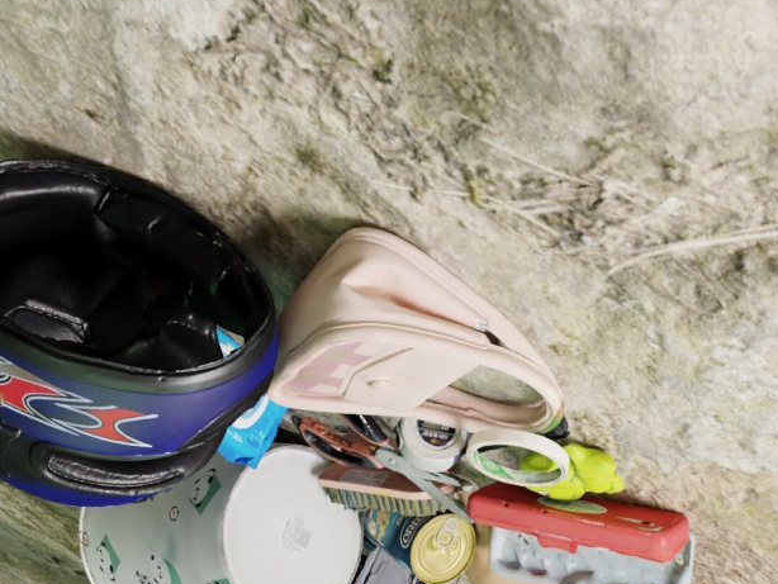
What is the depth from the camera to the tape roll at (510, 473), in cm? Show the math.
Edges: (466, 445), (569, 471)
True size parallel to the image plane ≈ 8.9 cm
Apparent size = √((569 − 466)² + (471 − 445)²) = 106 px
Focal length ≈ 1160 px
Depth = focal length × true size / apparent size = 1160 × 8.9 / 106 = 97.4 cm
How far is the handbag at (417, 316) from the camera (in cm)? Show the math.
Edges: (273, 376), (565, 411)
True size parallel to the image plane ≈ 23.2 cm
Apparent size = √((565 − 273)² + (411 − 376)²) = 294 px
Depth = focal length × true size / apparent size = 1160 × 23.2 / 294 = 91.5 cm
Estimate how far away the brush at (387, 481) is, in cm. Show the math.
Edges: (318, 477), (451, 507)
True size parallel to the image plane ≈ 13.6 cm
Apparent size = √((451 − 318)² + (507 − 477)²) = 136 px
Depth = focal length × true size / apparent size = 1160 × 13.6 / 136 = 116.0 cm
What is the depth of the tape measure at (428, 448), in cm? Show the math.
Edges: (397, 437), (466, 437)
True size parallel to the image plane ≈ 6.1 cm
Apparent size = 466 − 397 = 69 px
Depth = focal length × true size / apparent size = 1160 × 6.1 / 69 = 102.6 cm
